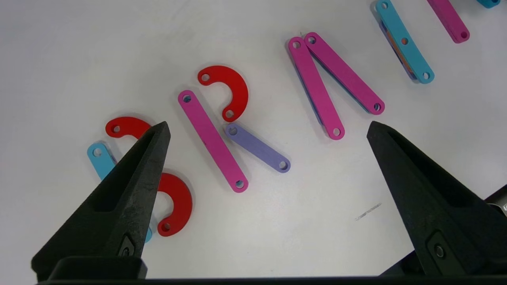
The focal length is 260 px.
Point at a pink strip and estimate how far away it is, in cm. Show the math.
Pixel: (217, 149)
Opposite edges: (182, 92), (243, 191)
Span in pixels = √((243 - 182)² + (191 - 92)²) = 116 px
Physical span ≈ 13.1 cm
Distance = focal length × physical span / span in pixels = 260 × 13.1 / 116 = 29.4 cm
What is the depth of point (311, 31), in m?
0.312
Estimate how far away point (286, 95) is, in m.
0.306
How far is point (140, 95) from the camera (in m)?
0.290
